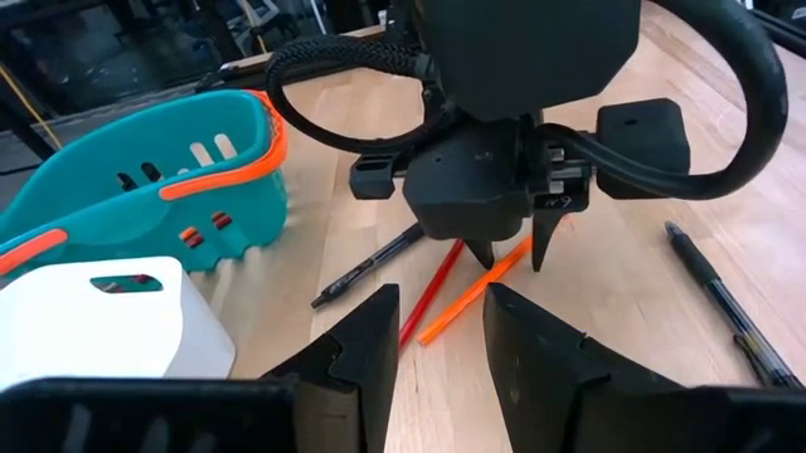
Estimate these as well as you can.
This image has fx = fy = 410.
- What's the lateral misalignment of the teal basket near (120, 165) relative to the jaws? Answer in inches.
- 11.6 inches left
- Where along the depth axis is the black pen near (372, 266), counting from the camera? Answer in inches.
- About 12.5 inches
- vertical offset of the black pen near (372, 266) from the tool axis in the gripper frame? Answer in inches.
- 3.1 inches down
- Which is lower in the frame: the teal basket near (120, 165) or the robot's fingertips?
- The robot's fingertips
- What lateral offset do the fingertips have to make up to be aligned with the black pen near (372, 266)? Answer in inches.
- 1.5 inches left
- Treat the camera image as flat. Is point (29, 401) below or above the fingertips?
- Below
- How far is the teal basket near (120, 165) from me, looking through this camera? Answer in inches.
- About 15.7 inches
